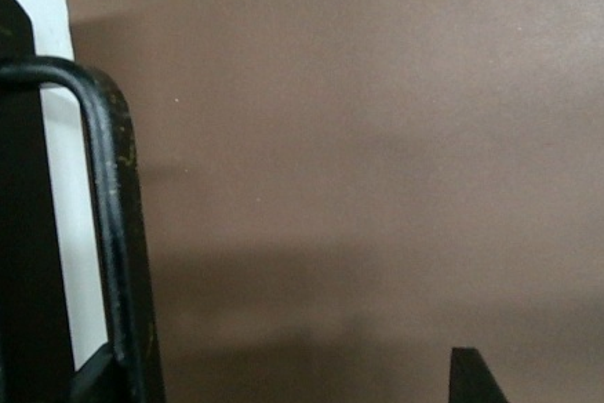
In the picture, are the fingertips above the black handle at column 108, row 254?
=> no
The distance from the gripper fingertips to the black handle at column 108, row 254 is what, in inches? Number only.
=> 2.7
